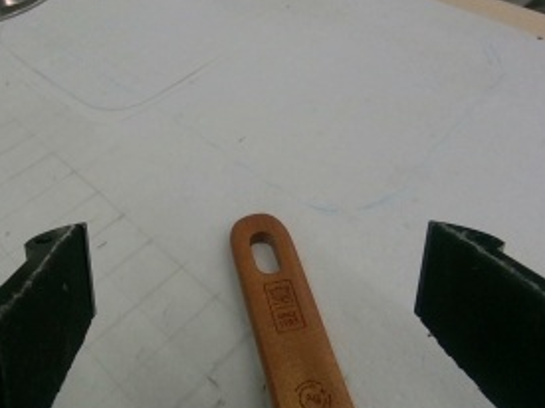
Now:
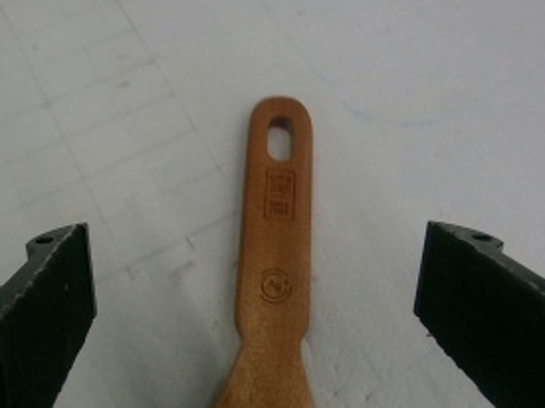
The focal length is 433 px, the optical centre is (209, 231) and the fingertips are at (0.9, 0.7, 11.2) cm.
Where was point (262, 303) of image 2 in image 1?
out of view
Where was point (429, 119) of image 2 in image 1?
[385, 197]
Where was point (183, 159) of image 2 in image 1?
[179, 298]
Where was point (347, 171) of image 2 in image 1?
[335, 264]
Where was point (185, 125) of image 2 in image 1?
[171, 266]
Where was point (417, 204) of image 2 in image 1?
[408, 276]
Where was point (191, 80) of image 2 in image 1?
[164, 223]
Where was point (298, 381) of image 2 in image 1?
out of view
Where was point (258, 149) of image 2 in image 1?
[248, 268]
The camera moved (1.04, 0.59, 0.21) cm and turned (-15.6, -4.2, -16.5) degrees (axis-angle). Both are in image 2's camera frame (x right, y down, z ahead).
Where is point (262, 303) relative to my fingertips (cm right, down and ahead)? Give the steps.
Match in image 1: out of view, so can't triangulate
Depth: about 13.9 cm
Right of the camera = (x - centre x) * depth / focal length = (262 - 209) * 13.9 / 433 = 1.7 cm
Down from the camera = (y - centre y) * depth / focal length = (303 - 231) * 13.9 / 433 = 2.3 cm
Offset = (right, down, depth) - fingertips = (1.7, 2.3, 13.9) - (0.9, 0.7, 11.2) = (0.8, 1.6, 2.7) cm
Between the fingers? no
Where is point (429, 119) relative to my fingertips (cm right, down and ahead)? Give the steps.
Match in image 1: (385, 197)
Lens distortion: small
With the camera's turn undone = (385, 197) rotated by (15.6, 4.2, 16.5) degrees = (452, 133)
Shift in x = 452 - 429 = 23 px
Pixels from centre = 452 - 209 = 243 px
Depth = (focal length * move right - pixels from centre * move ahead) / shift = (433 * 1.04 - 243 * 0.21) / 23 = (450.32 - 51.03) / 23 = 399.29 / 23 = 17.4 cm
Right of the camera = (x - centre x) * depth / focal length = (429 - 209) * 17.4 / 433 = 8.8 cm
Down from the camera = (y - centre y) * depth / focal length = (119 - 231) * 17.4 / 433 = -4.5 cm
Offset = (right, down, depth) - fingertips = (8.8, -4.5, 17.4) - (0.9, 0.7, 11.2) = (7.9, -5.2, 6.2) cm
Between the fingers? no
